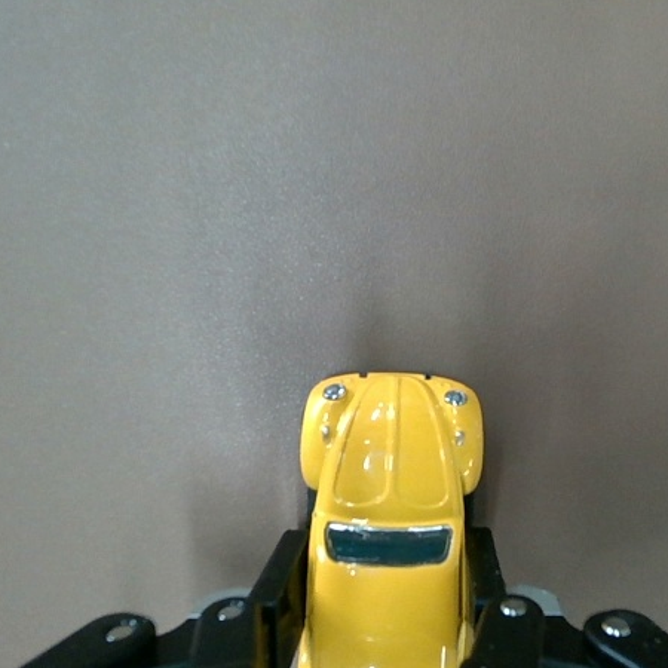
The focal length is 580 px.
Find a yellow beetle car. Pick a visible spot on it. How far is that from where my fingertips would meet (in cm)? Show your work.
Where the fingertips would meet: pixel (385, 559), depth ≈ 16.4 cm
Yellow beetle car: pixel (392, 440), depth ≈ 13.5 cm
Forward = object depth - fingertip depth = 13.5 - 16.4 = -2.9 cm
Right of the fingertips ≈ 0.4 cm
Down from the fingertips ≈ -3.9 cm
Total distance = sqrt(forward^2 + right^2 + down^2) = sqrt((-2.9)^2 + 0.4^2 + (-3.9)^2) = 4.9 cm
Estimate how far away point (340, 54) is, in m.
0.160
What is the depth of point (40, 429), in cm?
15.9
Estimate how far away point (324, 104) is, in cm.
16.0
